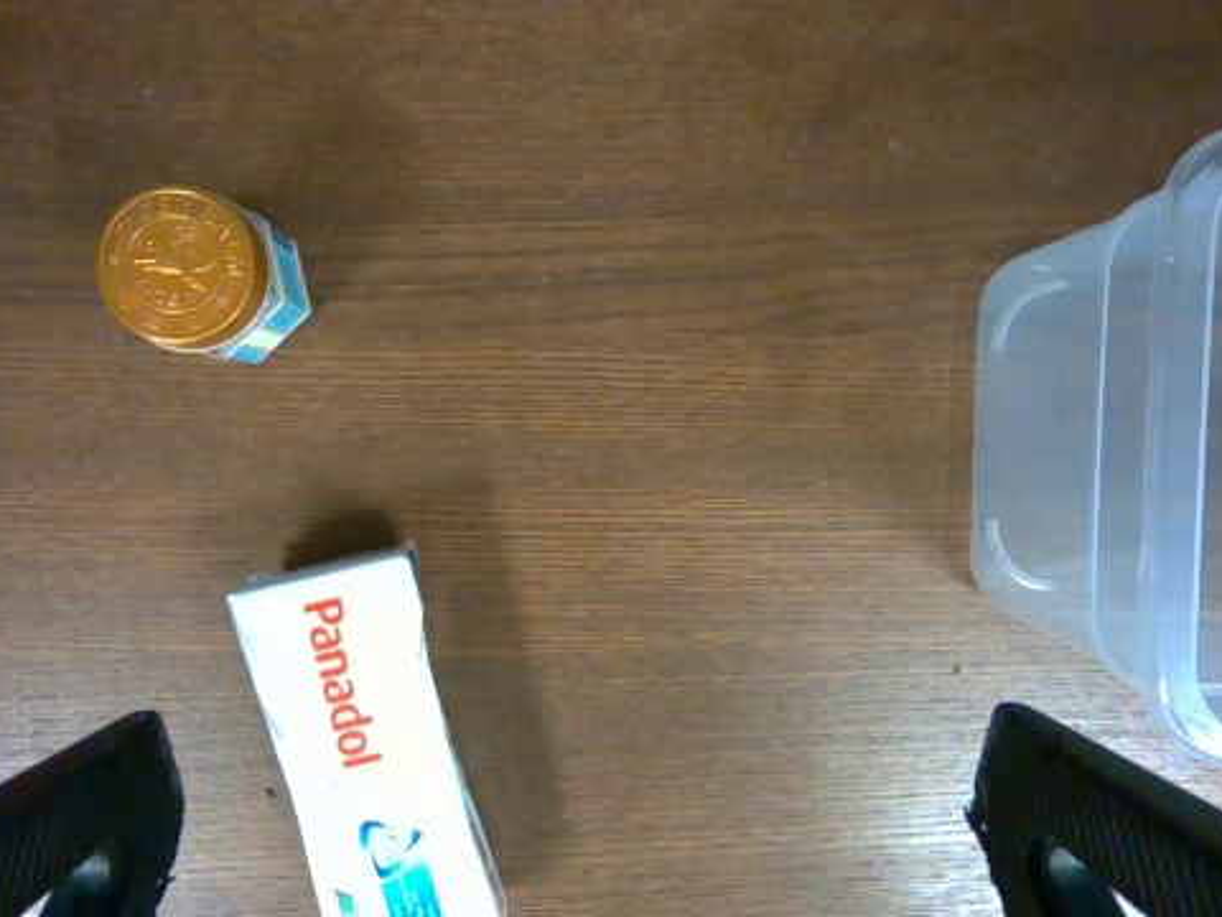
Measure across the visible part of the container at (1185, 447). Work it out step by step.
Real size ≈ 12.1 cm
Opposite edges: (1185, 156), (1185, 739)
Size in the image = 739 - 156 = 583 px
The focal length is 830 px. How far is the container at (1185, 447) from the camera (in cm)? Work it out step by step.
Distance from the camera = focal length × real size / size in the image = 830 × 12.1 / 583 = 17.2 cm
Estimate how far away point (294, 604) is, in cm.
22.4
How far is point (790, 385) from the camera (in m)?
0.261
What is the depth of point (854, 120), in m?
0.258
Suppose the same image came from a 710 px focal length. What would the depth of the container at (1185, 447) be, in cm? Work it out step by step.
Distance from the camera = focal length × real size / size in the image = 710 × 12.1 / 583 = 14.7 cm
